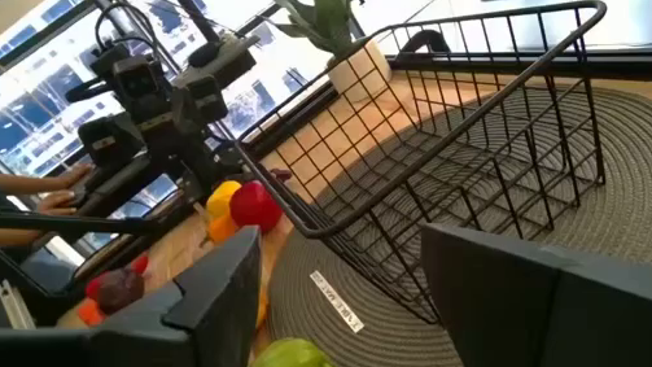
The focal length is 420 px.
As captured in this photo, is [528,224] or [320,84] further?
[320,84]

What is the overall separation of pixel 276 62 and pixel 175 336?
272.8cm

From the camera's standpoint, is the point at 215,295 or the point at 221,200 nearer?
the point at 215,295

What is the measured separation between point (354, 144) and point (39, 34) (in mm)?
2785

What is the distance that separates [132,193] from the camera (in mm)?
1071

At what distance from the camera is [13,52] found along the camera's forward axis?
2.44 meters

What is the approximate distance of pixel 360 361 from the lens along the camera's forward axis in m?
0.30

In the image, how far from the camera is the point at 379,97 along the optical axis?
0.68 metres

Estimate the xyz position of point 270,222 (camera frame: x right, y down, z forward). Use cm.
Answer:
(-7.1, 4.9, 53.5)

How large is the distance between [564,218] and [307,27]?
0.51 metres

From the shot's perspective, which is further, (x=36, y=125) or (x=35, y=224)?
(x=36, y=125)

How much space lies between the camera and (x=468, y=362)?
0.283 ft

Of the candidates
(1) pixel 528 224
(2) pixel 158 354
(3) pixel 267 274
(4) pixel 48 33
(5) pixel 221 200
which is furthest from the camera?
(4) pixel 48 33

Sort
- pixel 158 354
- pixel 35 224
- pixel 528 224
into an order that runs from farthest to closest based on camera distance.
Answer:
pixel 35 224 > pixel 528 224 > pixel 158 354

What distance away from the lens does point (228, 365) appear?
7.5 cm

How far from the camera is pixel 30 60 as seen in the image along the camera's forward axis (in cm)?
248.3

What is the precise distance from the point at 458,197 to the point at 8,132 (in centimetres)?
307.2

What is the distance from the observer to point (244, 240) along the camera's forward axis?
0.303ft

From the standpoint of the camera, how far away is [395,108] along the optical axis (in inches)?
24.08

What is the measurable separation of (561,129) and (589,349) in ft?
0.90

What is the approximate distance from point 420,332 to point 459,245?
0.760 feet

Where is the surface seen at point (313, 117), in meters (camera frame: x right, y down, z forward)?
(-0.025, -0.122, 0.775)

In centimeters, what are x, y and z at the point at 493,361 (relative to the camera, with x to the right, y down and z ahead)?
(3.0, 3.1, 7.7)
